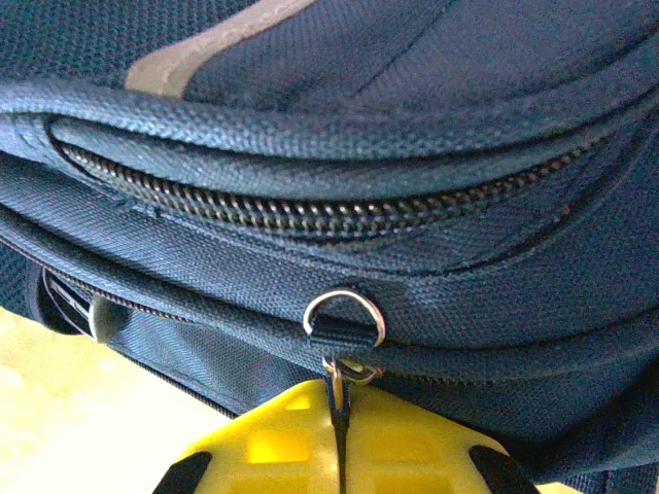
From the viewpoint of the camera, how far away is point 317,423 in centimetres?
7.2

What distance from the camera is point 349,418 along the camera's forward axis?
0.242ft

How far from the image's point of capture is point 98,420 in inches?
7.81

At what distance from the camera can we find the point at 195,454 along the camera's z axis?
6.4 cm

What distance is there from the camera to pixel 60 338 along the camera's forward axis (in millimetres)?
218

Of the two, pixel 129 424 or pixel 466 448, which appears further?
pixel 129 424

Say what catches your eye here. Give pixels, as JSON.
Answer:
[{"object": "metal ring", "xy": [345, 314]}]

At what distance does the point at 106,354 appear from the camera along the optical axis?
20.7cm

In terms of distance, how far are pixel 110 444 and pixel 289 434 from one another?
17.1cm

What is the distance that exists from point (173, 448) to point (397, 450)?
6.28 inches

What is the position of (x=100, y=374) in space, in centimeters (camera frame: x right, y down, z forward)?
(-12.0, 6.5, 20.5)

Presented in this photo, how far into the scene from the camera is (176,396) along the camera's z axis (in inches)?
7.53

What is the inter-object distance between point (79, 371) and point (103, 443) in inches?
1.57

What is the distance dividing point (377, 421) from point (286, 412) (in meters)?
0.017

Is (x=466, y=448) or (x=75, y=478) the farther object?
(x=75, y=478)

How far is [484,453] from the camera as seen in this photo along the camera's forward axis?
61 millimetres

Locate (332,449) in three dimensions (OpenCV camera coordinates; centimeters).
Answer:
(0.0, 3.2, 6.4)
